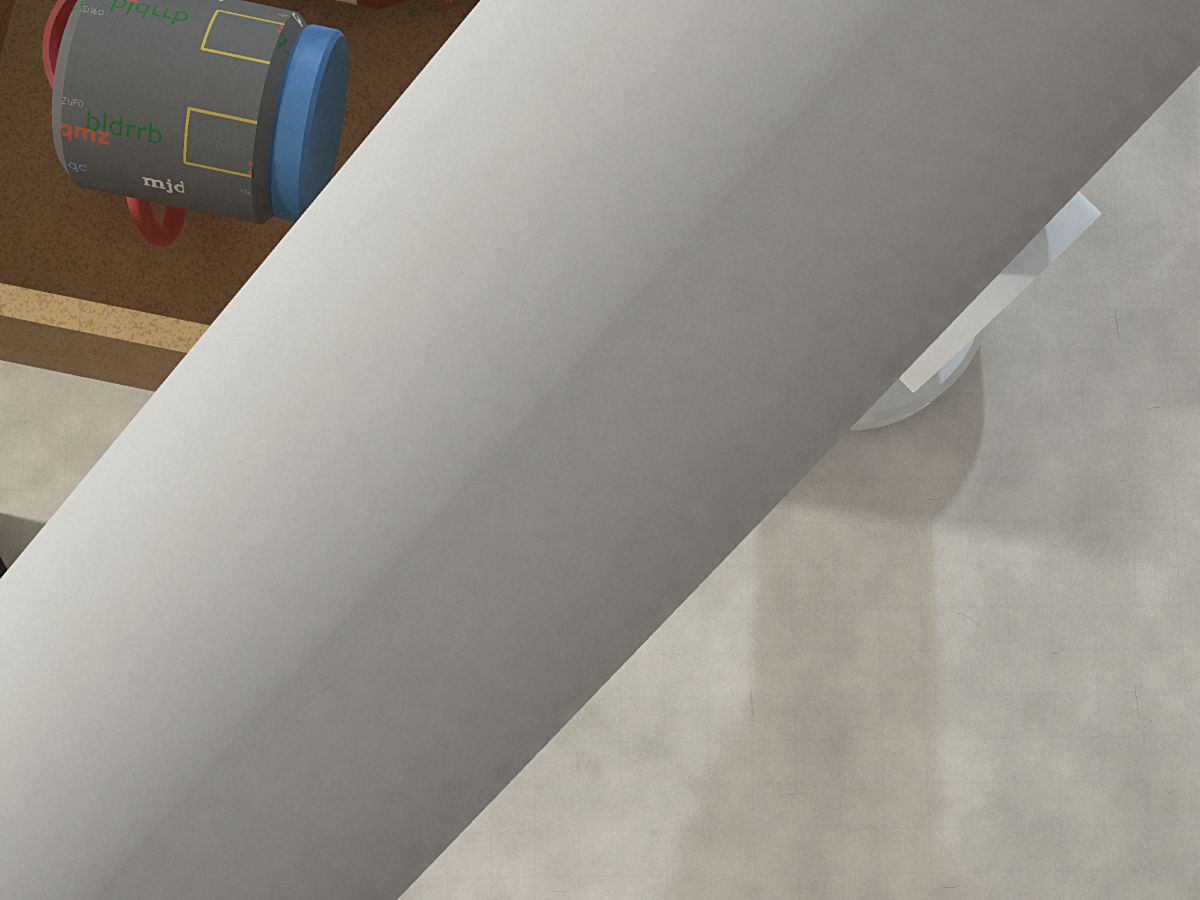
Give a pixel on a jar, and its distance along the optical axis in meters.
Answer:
(200, 105), 0.629 meters

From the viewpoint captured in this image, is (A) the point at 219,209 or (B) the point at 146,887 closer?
(B) the point at 146,887

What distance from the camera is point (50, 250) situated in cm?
82.3

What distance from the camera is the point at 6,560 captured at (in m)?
0.806

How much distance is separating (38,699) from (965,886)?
0.646 meters

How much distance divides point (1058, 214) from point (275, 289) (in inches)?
17.76

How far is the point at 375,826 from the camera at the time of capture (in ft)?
0.721

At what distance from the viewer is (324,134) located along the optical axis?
26.36 inches

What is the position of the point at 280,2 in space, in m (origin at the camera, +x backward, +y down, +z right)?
(-0.840, -0.232, -0.166)

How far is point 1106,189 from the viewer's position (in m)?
0.827

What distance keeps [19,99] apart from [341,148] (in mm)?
169

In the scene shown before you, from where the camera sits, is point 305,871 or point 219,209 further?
point 219,209

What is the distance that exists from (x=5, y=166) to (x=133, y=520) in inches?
26.75

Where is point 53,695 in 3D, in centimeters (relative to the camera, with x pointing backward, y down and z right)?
(-21.5, 3.3, -7.2)

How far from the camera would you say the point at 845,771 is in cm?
79.1

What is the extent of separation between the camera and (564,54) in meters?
0.194

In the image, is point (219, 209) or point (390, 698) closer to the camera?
point (390, 698)

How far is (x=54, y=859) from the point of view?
0.704 ft
